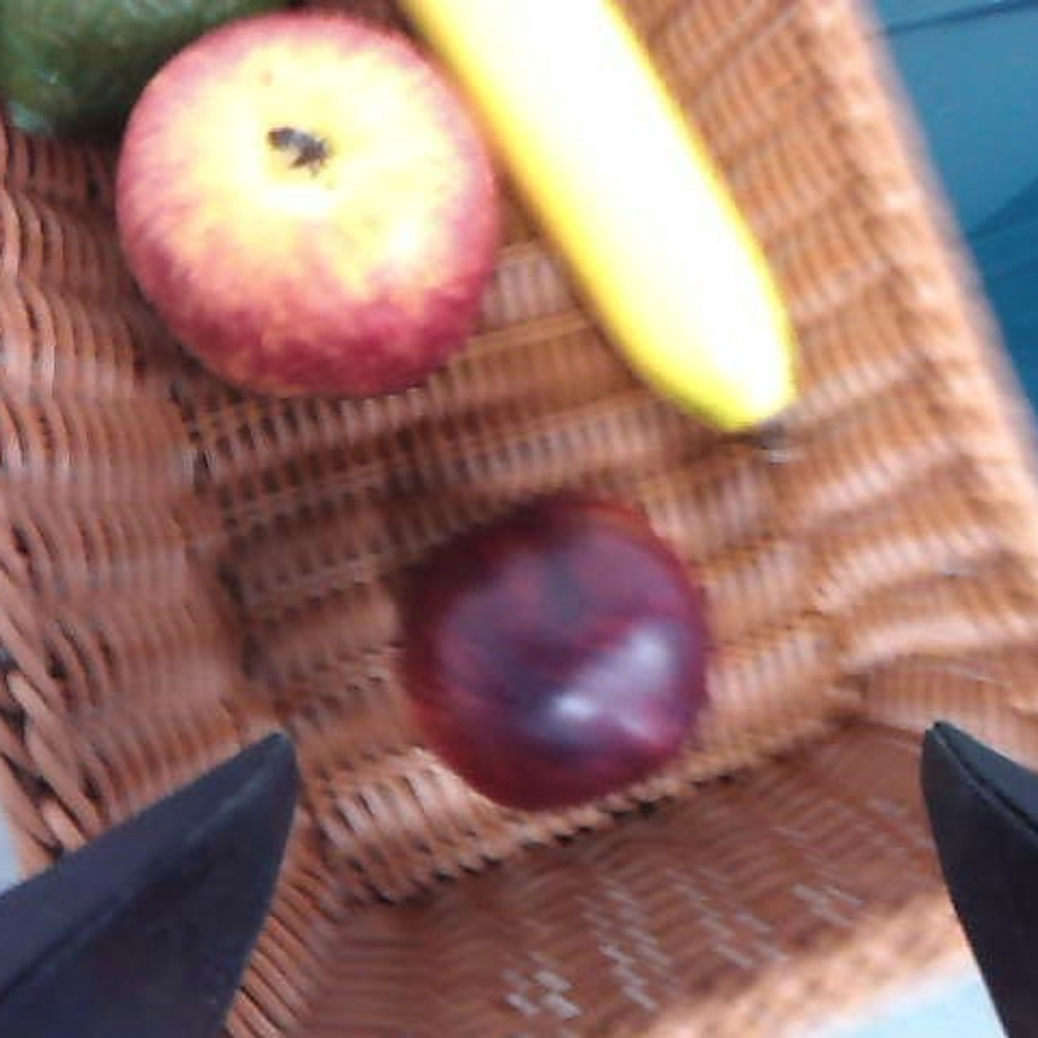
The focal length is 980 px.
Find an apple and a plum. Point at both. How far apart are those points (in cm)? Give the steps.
Apple: at (305, 204), depth ≈ 17.0 cm
Plum: at (552, 651), depth ≈ 17.0 cm
Offset across the image ≈ 8.8 cm
Depth offset = 17.0 - 17.0 = 0.0 cm
Distance = √(offset across the image² + depth offset²) = √(8.8² + 0.0²) = 8.8 cm
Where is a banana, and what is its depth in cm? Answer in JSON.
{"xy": [610, 195], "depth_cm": 20.8}
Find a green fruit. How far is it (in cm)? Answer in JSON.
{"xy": [65, 46], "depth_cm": 19.0}
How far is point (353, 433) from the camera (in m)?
0.232
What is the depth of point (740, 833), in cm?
21.3
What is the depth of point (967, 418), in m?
0.201
